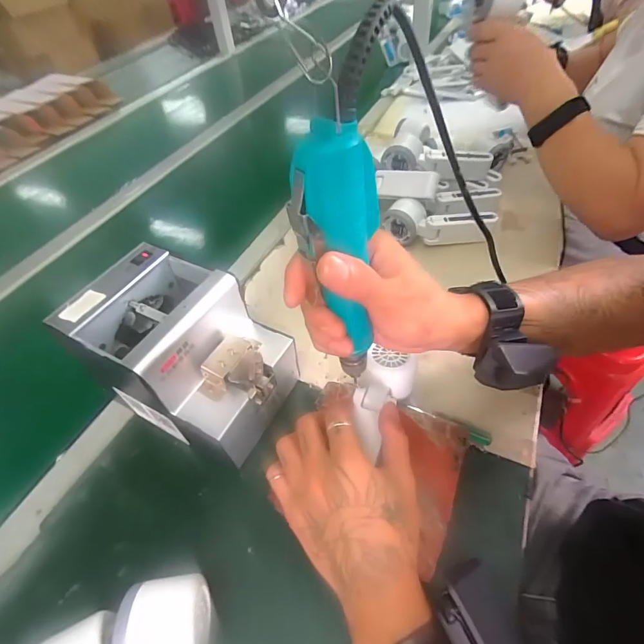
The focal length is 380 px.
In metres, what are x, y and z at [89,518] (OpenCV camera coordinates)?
(-0.218, 0.184, 0.353)

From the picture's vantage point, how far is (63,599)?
315mm

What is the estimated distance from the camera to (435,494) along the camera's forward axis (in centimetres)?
31.6

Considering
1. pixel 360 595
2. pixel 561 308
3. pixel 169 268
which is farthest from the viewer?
pixel 169 268

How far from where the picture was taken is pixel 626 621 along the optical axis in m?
0.330

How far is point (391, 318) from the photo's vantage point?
24.3cm

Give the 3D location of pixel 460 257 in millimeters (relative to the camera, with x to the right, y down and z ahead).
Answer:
(212, -98, 576)

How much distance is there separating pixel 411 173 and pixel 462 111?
0.458 metres

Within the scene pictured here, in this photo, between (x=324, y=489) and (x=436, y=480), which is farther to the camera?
(x=436, y=480)

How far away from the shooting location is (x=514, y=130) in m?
0.737

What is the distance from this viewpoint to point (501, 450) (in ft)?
1.206

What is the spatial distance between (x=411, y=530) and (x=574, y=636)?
23.1 cm

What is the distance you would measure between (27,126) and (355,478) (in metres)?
1.191

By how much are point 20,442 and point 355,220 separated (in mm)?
706

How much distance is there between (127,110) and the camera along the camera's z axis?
1.127m

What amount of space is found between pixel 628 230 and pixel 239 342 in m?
0.498

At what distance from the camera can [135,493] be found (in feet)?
1.208

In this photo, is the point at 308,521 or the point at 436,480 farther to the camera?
the point at 436,480

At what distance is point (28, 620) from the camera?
0.304m

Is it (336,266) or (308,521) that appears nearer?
(336,266)

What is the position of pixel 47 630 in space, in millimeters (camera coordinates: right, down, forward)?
(-218, 246, 300)

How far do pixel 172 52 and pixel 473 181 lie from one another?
152.5 centimetres

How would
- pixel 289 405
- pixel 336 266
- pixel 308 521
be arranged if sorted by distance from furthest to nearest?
pixel 289 405 → pixel 308 521 → pixel 336 266
